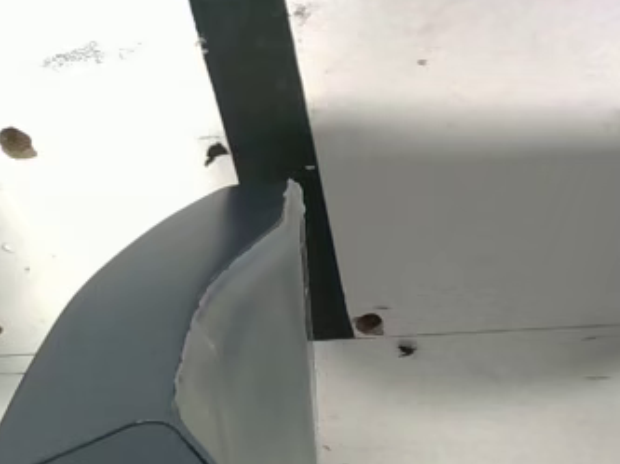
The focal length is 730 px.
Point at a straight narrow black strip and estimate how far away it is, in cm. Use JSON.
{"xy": [244, 34], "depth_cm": 15.3}
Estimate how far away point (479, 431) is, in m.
0.226
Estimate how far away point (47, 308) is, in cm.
21.0
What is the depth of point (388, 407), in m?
0.224
